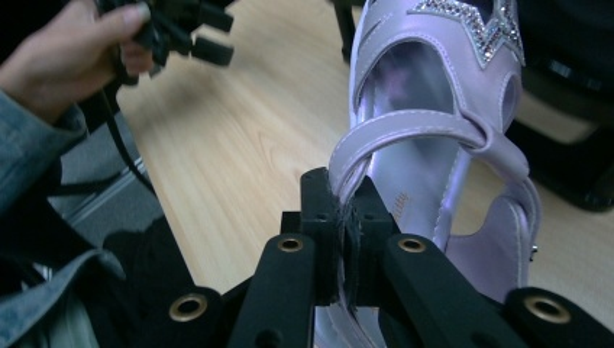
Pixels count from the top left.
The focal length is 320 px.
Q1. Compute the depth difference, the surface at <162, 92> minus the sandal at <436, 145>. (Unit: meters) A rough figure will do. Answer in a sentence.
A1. Subtracting the depth of the sandal at <436, 145> from that of the surface at <162, 92> gives 0.32 meters.

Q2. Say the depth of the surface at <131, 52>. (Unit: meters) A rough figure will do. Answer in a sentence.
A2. From the look of it, the surface at <131, 52> is 0.34 meters from the camera.

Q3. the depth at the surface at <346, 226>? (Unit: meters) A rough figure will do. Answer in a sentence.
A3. Along the camera's viewing axis, the surface at <346, 226> is 0.09 meters out.

